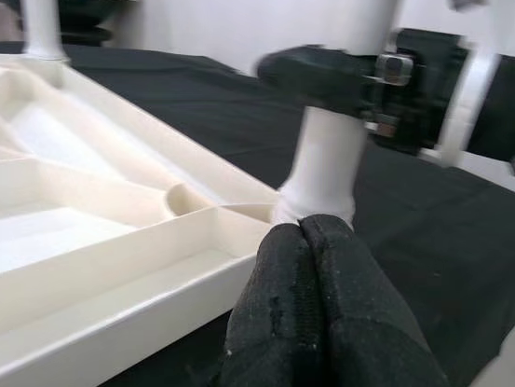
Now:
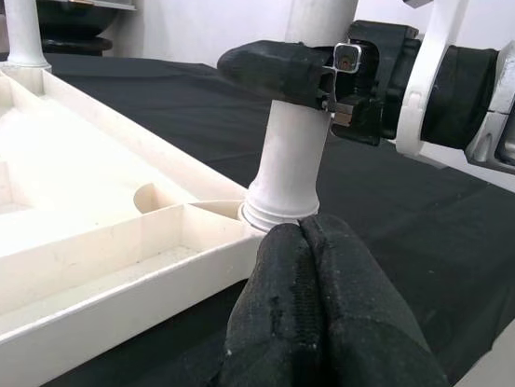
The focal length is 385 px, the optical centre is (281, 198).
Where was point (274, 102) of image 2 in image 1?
[309, 108]
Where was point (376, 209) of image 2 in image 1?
[388, 210]
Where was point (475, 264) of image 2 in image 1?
[485, 265]
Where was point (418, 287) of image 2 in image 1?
[434, 288]
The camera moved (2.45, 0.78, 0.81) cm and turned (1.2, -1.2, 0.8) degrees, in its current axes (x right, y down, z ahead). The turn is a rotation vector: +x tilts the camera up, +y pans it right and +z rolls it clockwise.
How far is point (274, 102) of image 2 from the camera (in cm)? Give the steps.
Match in image 1: (309, 108)
Lens distortion: small
Corrected for the turn = (309, 108) rotated by (-1.2, 1.2, -0.8) degrees = (316, 116)
Shift in x = 316 - 274 = 42 px
Pixels from centre = 316 - 281 = 35 px
Depth = (focal length × move right - pixels from centre × move ahead) / shift = (385 × 2.45 - 35 × 0.81) / 42 = (943.25 - 28.35) / 42 = 914.9 / 42 = 21.8 cm
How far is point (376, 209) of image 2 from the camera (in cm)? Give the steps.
Match in image 1: (388, 210)
Lens distortion: small
Corrected for the turn = (388, 210) rotated by (-1.2, 1.2, -0.8) degrees = (397, 217)
Shift in x = 397 - 376 = 21 px
Pixels from centre = 397 - 281 = 116 px
Depth = (focal length × move right - pixels from centre × move ahead) / shift = (385 × 2.45 - 116 × 0.81) / 21 = (943.25 - 93.96) / 21 = 849.29 / 21 = 40.4 cm
